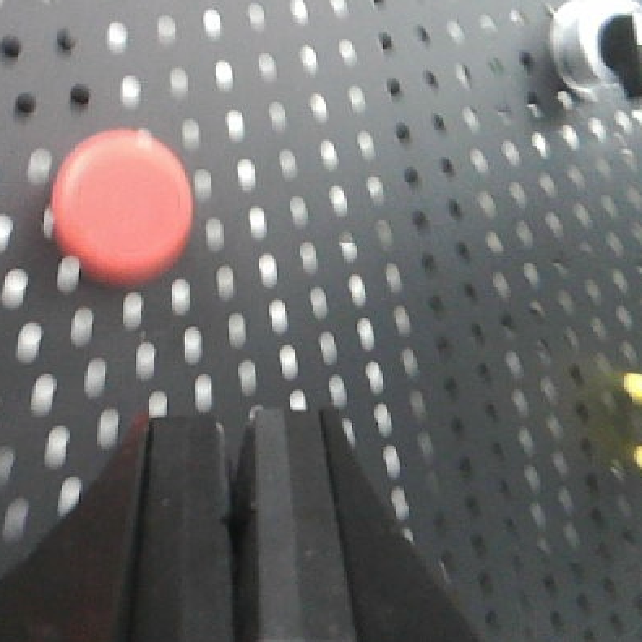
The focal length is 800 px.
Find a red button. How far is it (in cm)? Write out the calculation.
Location: (122, 208)
Endpoints: (122, 128), (122, 286)
Size in the image = 286 − 128 = 158 px
True size ≈ 4.4 cm
Distance from the camera = focal length × true size / size in the image = 800 × 4.4 / 158 = 22.3 cm
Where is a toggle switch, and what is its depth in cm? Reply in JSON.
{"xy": [602, 49], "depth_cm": 30.9}
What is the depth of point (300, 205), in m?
0.271
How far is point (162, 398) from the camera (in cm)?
25.1
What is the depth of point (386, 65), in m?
0.285
